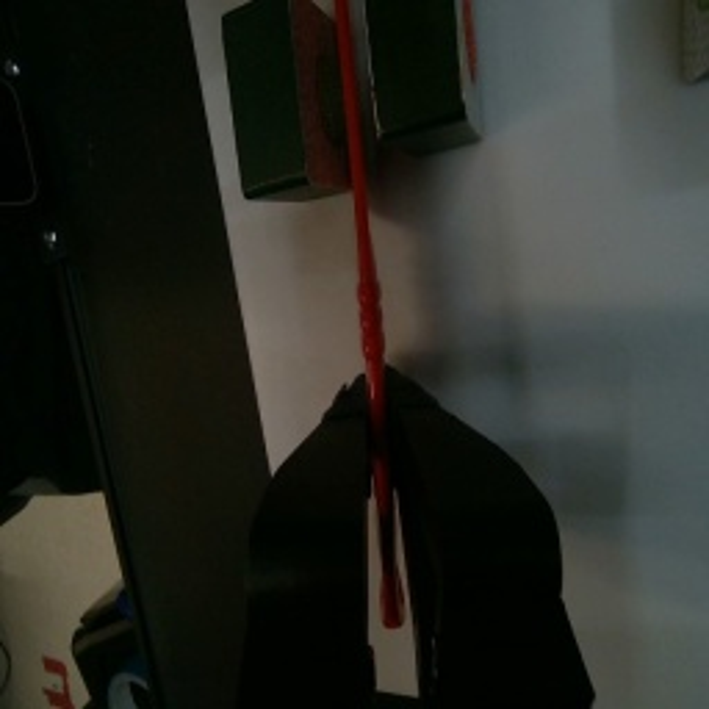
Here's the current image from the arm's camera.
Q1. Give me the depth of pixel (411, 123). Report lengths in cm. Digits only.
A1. 10.4

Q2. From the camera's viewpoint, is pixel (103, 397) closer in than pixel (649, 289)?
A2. no

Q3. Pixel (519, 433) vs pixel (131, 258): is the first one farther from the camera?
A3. no

